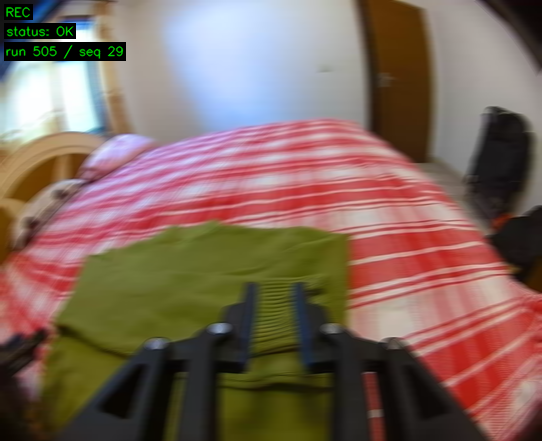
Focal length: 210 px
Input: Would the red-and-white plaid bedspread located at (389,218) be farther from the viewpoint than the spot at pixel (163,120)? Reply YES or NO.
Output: NO
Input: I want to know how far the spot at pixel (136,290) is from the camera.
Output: 219 millimeters
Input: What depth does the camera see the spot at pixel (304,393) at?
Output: 124 millimeters
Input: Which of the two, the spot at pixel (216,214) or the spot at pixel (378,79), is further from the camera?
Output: The spot at pixel (378,79)
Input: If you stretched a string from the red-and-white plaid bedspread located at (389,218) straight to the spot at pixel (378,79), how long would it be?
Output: 2017 millimeters
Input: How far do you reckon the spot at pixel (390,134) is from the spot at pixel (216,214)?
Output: 2165 millimeters
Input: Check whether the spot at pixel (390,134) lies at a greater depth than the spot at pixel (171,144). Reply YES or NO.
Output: YES
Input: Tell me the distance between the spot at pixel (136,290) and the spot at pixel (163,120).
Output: 2261 millimeters
